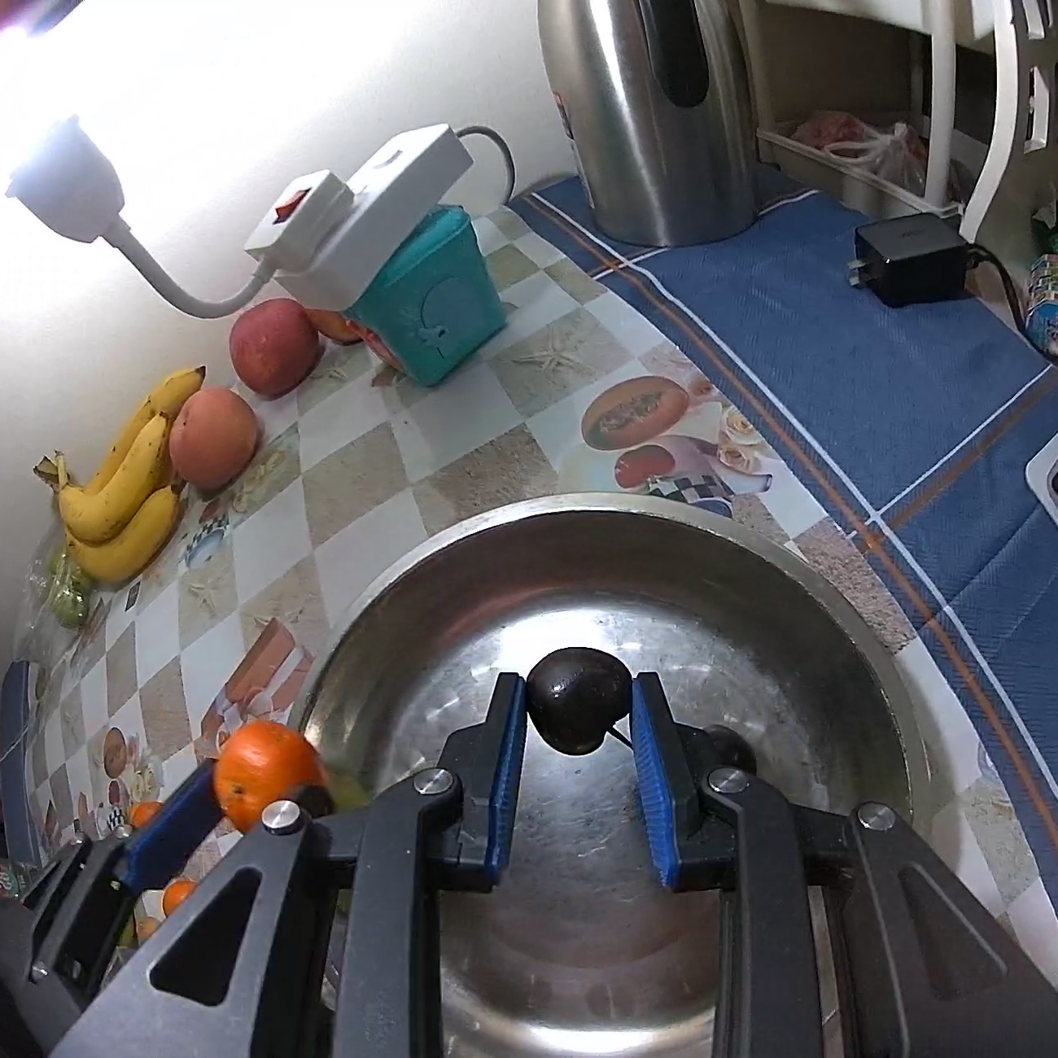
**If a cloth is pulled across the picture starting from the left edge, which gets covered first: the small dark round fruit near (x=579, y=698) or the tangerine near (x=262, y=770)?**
the tangerine

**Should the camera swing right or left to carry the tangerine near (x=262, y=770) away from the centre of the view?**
right

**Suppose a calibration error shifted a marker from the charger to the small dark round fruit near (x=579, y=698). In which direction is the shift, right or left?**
left

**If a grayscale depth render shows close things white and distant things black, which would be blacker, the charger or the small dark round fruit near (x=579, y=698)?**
the charger

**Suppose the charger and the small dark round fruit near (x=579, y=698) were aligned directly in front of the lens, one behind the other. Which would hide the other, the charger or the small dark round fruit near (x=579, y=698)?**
the small dark round fruit

